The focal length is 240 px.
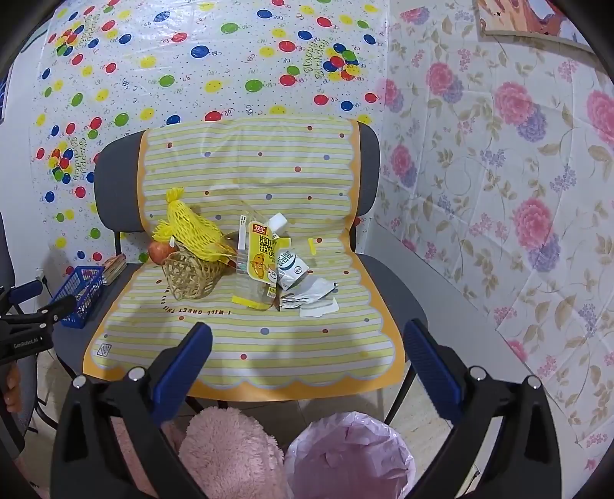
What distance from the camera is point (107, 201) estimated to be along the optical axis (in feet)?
1.576

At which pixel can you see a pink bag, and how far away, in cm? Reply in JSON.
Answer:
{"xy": [349, 456], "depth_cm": 45.0}

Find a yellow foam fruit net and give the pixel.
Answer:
(192, 230)

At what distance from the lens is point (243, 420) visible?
0.285 meters

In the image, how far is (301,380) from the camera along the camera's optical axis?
31.7cm

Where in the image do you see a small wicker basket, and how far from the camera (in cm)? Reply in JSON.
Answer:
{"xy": [192, 274], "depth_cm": 39.3}

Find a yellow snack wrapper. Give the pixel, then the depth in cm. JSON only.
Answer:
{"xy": [261, 257], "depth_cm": 40.0}

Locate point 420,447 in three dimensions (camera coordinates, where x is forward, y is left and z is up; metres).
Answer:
(0.519, -0.371, -0.614)

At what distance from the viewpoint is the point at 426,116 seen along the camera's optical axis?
55.1 centimetres

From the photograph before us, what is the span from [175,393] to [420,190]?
0.768 metres

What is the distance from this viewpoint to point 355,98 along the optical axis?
0.667 metres

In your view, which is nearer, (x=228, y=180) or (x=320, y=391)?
(x=320, y=391)

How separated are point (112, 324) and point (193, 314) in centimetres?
19.2

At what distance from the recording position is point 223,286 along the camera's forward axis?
459 millimetres

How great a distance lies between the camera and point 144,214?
515 mm

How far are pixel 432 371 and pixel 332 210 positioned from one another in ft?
1.788

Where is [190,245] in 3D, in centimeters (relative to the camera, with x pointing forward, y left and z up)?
(37.5, 19.9, 2.4)

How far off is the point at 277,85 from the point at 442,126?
1.648ft

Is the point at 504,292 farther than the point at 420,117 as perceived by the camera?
No

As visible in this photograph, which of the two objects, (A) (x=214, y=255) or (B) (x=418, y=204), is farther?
(B) (x=418, y=204)

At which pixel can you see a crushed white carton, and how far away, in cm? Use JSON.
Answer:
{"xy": [292, 268], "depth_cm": 47.5}

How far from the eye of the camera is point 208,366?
0.314m
